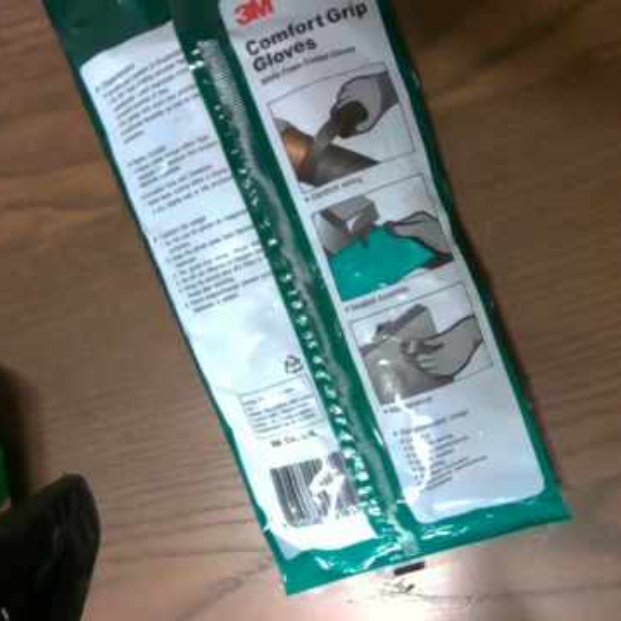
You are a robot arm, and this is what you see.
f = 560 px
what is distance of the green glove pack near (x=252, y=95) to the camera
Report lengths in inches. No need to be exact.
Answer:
9
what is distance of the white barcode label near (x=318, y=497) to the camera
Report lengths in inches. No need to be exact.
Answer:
10
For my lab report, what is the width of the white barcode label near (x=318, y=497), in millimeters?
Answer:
35
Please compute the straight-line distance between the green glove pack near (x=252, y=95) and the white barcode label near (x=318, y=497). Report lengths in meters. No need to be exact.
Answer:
0.18
